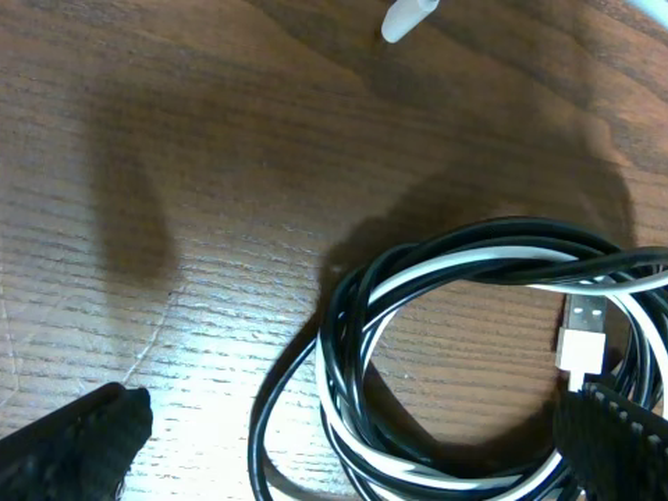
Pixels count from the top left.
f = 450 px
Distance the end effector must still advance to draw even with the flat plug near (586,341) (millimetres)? About 48 millimetres.
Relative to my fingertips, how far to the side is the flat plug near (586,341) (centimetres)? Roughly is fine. Should be 8 centimetres to the right.
